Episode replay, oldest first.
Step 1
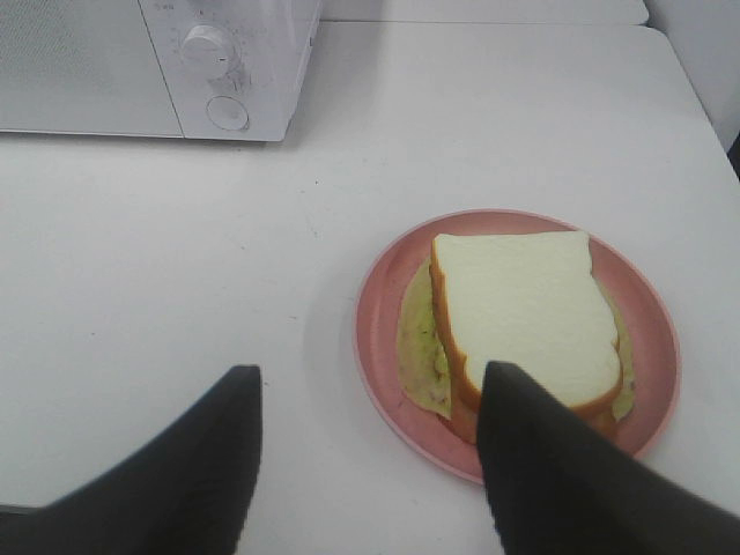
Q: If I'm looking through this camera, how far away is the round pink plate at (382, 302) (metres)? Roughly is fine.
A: 0.41 metres
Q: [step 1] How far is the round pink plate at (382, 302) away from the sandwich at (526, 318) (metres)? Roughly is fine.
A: 0.11 metres
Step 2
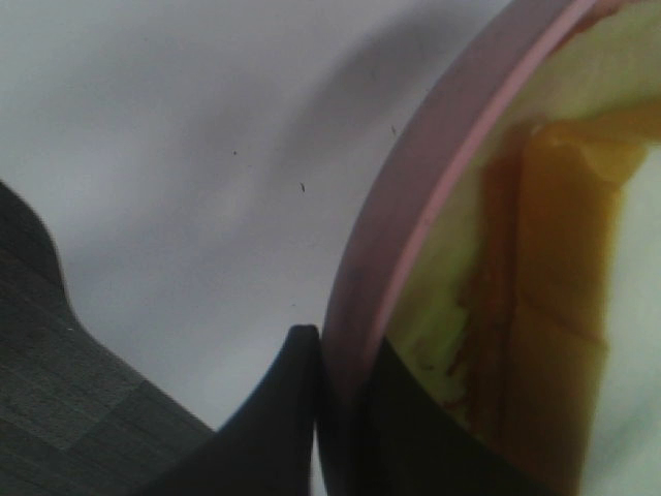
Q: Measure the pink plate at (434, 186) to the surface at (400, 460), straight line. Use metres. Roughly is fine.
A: 0.04 metres
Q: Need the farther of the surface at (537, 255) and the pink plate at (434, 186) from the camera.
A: The surface at (537, 255)
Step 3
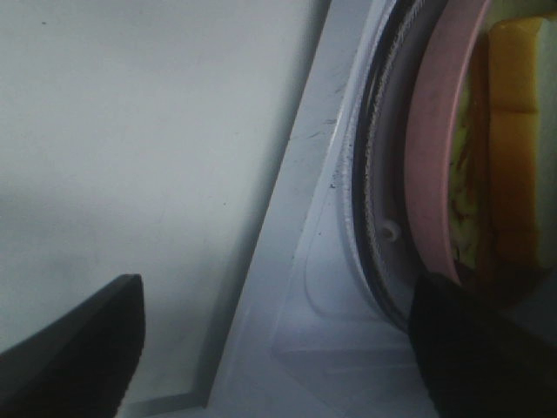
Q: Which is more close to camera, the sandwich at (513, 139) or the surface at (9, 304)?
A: The surface at (9, 304)
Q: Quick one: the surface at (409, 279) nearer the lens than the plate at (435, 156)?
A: No
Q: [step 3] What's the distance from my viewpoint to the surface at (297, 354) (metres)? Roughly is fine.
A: 0.20 metres
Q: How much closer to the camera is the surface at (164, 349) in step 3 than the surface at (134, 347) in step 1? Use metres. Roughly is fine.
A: 0.19 metres
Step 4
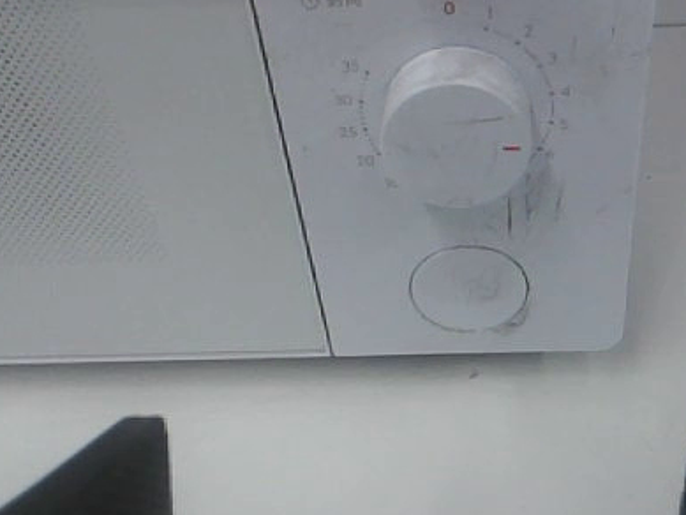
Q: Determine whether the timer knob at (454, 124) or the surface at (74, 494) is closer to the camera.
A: The surface at (74, 494)
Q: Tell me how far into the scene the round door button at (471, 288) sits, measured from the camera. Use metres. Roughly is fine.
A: 0.26 metres
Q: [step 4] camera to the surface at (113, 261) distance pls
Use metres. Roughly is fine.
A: 0.27 metres
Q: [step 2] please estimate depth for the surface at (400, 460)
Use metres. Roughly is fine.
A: 0.07 metres
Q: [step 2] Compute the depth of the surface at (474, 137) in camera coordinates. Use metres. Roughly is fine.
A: 0.08 metres
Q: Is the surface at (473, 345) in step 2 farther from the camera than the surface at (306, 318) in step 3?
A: No
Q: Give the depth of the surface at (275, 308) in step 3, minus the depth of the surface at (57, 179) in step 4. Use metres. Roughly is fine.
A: -0.06 metres
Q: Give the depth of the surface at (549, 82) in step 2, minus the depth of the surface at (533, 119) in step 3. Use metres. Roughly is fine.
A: -0.10 metres
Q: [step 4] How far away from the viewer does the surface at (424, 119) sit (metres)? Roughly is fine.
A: 0.20 metres
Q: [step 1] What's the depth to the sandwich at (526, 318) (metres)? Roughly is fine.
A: 0.35 metres
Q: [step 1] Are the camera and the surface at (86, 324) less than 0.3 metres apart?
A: No
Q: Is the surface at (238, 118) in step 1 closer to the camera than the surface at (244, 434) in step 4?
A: No
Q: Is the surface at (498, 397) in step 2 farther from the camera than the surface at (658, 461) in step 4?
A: No
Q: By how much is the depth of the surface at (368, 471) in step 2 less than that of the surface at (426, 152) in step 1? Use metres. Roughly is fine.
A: 0.45 metres
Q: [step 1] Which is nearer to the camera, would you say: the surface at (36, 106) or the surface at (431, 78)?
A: The surface at (36, 106)
